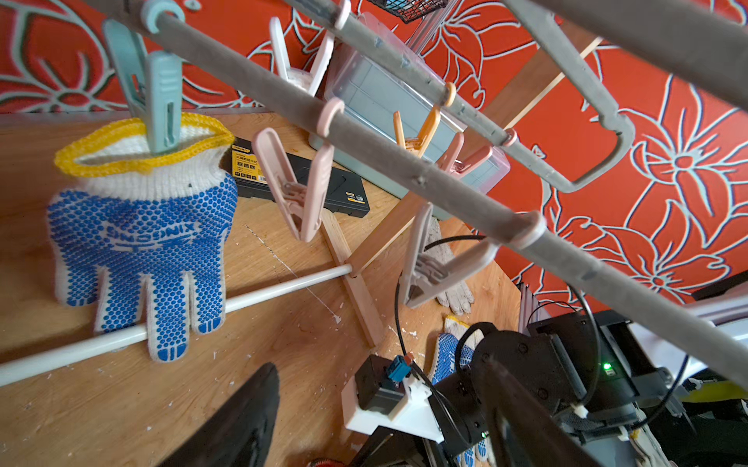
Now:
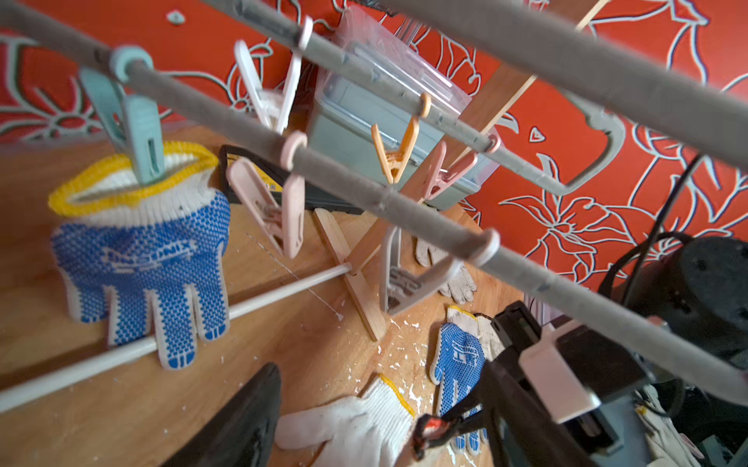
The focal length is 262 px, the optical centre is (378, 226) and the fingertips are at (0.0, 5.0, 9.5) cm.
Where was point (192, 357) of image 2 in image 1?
[183, 350]
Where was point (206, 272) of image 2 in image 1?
[207, 259]
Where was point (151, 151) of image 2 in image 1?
[169, 118]
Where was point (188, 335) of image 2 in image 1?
[181, 326]
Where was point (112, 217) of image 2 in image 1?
[118, 186]
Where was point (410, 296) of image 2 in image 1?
[435, 286]
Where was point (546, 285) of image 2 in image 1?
[592, 273]
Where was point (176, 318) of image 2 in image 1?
[170, 307]
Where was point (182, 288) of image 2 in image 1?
[179, 274]
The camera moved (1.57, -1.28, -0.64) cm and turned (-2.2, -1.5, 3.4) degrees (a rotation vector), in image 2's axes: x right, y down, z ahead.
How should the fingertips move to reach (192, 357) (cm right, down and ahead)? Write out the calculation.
Match in image 1: (183, 350)
Lens distortion: small
With the camera's turn undone = (183, 350) rotated by (2.2, 1.5, -3.4) degrees = (204, 346)
Shift in x = 204 - 192 = 12 px
Pixels from centre = 204 - 378 = -174 px
Depth = (focal length · move right - pixels from centre · move ahead) / shift = (262 · 1.57 - (-174) · (-0.64)) / 12 = (411.34 - 111.36) / 12 = 299.98 / 12 = 25.0 cm
Right of the camera ≈ -17.8 cm
Down from the camera ≈ 11.8 cm
Offset = (right, down, depth) - fingertips = (-17.8, 11.8, 25.0) - (0.0, 5.0, 9.5) = (-17.8, 6.8, 15.5) cm
Between the fingers? no
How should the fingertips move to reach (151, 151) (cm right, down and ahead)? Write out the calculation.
Match in image 1: (169, 118)
Lens distortion: small
With the camera's turn undone = (169, 118) rotated by (2.2, 1.5, -3.4) degrees = (171, 121)
Shift in y = 121 - 151 = -30 px
Pixels from centre = 121 - 226 = -105 px
Depth = (focal length · move down - pixels from centre · move ahead) / shift = (262 · (-1.28) - (-105) · (-0.64)) / (-30) = (-335.36 - 67.2) / (-30) = -402.56 / (-30) = 13.4 cm
Right of the camera ≈ -11.6 cm
Down from the camera ≈ -3.6 cm
Offset = (right, down, depth) - fingertips = (-11.6, -3.6, 13.4) - (0.0, 5.0, 9.5) = (-11.6, -8.6, 3.9) cm
Between the fingers? no
